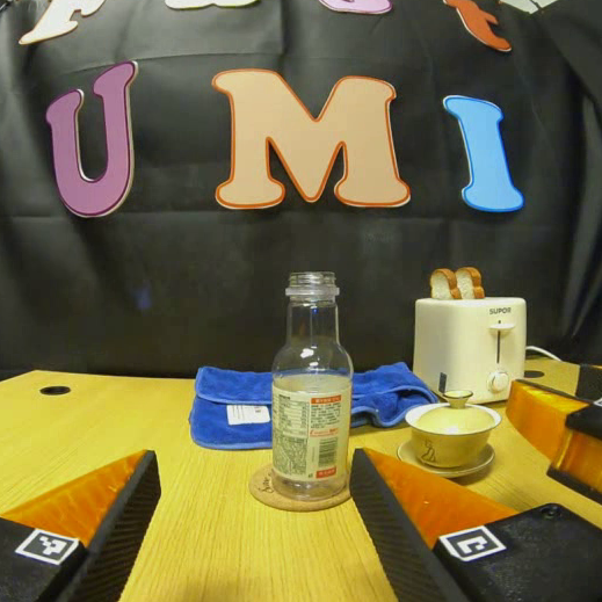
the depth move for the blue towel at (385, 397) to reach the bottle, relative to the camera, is closer
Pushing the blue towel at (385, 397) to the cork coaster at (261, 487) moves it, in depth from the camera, closer
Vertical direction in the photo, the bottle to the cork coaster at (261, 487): down.
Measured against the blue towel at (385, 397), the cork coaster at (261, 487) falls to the left in the image.
